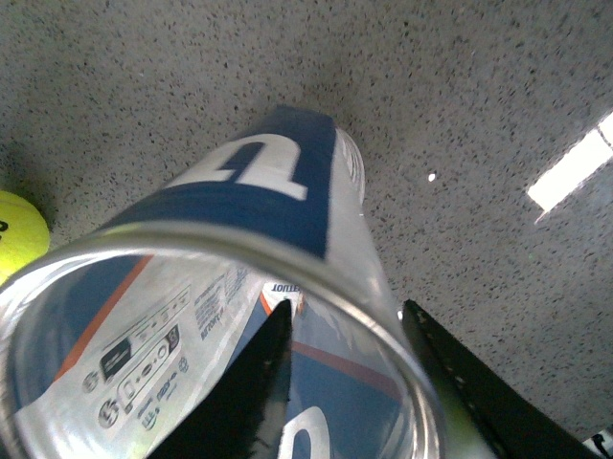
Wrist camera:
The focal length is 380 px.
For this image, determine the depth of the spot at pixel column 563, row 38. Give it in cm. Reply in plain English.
The distance from the camera to the spot at pixel column 563, row 38 is 21.5 cm.

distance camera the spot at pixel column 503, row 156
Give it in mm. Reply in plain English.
The camera sees the spot at pixel column 503, row 156 at a depth of 239 mm.

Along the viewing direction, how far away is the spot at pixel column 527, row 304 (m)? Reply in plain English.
From where the picture was taken, the spot at pixel column 527, row 304 is about 0.270 m away.

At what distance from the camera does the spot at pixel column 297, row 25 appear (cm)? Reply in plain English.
The camera is separated from the spot at pixel column 297, row 25 by 22.5 cm.

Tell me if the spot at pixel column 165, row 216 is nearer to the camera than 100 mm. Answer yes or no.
yes

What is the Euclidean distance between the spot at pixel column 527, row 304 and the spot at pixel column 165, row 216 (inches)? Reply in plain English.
The spot at pixel column 165, row 216 lies at a distance from the spot at pixel column 527, row 304 of about 10.8 in.

